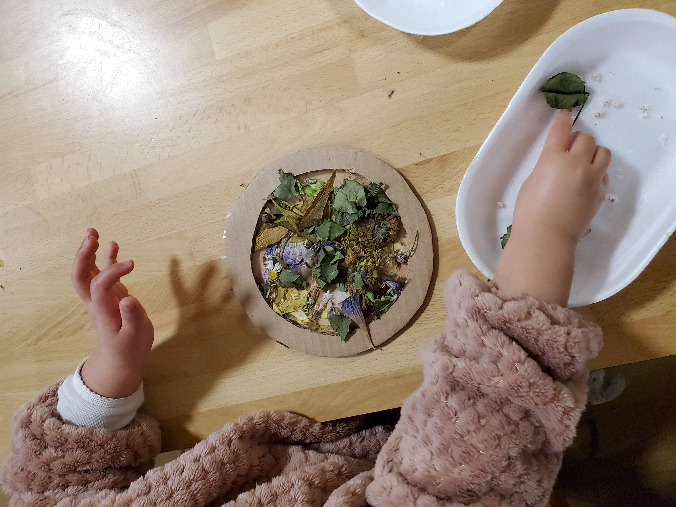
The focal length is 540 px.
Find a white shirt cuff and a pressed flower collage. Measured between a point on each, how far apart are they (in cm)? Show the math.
White shirt cuff: pixel (95, 405), depth ≈ 42.6 cm
Pressed flower collage: pixel (330, 251), depth ≈ 41.1 cm
Difference across the image ≈ 22.3 cm
Depth difference = 42.6 − 41.1 = 1.5 cm
Distance = √(difference across the image² + depth difference²) = √(22.3² + 1.5²) = 22.4 cm
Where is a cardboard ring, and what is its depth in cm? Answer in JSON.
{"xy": [247, 232], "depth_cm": 42.7}
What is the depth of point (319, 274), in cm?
41.0
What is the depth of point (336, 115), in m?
0.42
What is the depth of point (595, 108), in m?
0.40
